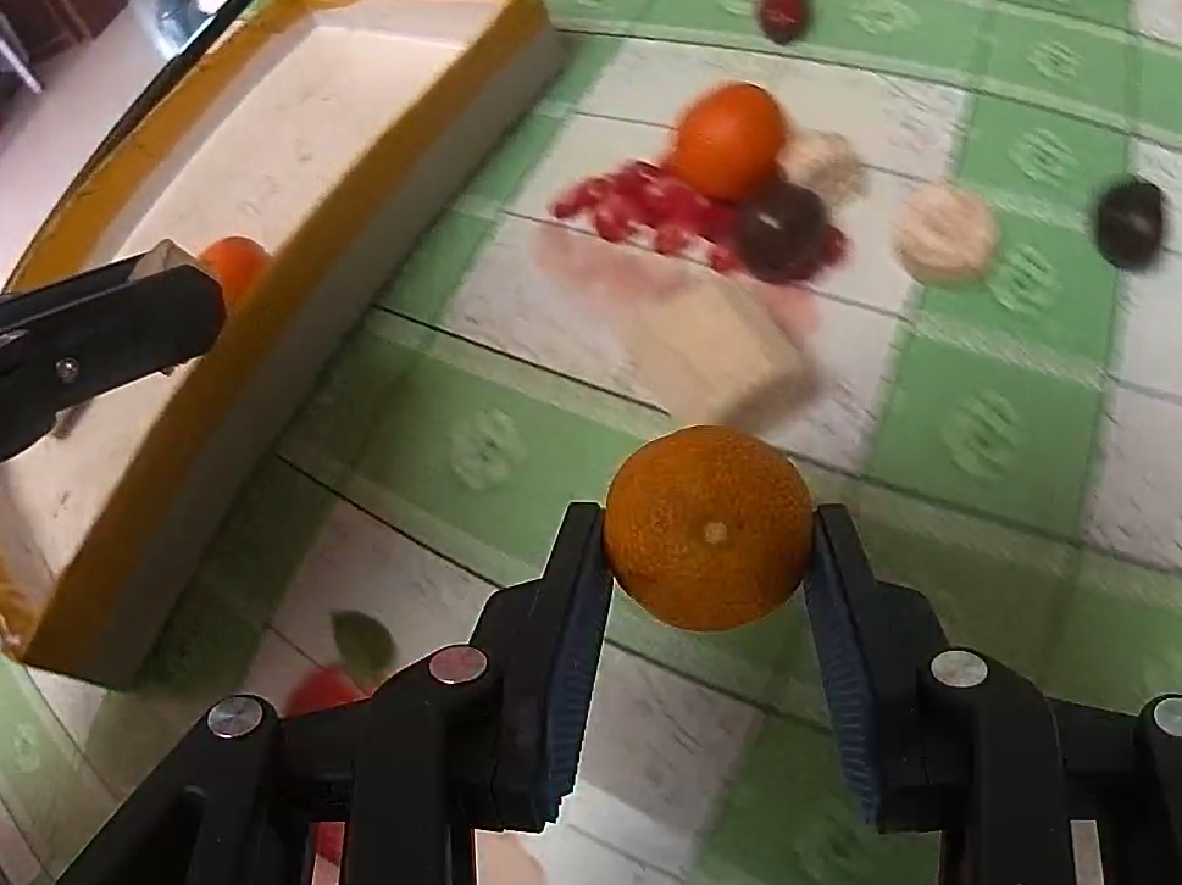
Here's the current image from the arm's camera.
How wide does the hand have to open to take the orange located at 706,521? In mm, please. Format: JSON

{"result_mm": 31}

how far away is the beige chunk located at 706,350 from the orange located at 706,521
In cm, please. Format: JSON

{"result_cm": 7.0}

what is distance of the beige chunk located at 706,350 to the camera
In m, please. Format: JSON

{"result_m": 0.170}

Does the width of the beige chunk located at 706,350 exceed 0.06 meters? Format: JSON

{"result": false}

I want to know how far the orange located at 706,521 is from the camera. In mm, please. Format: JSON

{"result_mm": 104}

